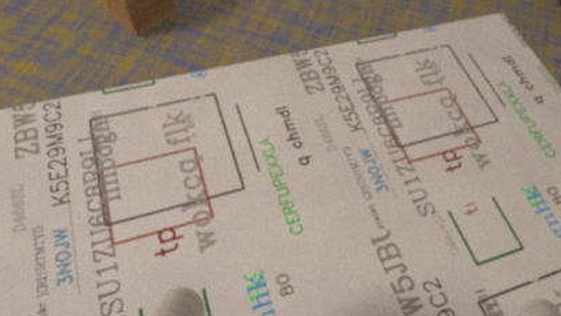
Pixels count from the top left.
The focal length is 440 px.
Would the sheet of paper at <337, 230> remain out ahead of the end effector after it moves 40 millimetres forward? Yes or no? Yes.
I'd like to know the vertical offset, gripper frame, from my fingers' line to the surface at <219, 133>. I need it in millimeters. Up: 28 millimetres.
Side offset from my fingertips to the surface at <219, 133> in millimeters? Left: 67 millimetres.
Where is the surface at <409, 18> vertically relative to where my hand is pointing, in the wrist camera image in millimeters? Up: 79 millimetres.
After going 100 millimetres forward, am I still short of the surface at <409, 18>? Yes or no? Yes.
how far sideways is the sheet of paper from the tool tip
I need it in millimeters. Left: 7 millimetres.
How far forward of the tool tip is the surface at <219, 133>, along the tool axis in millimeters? About 98 millimetres.
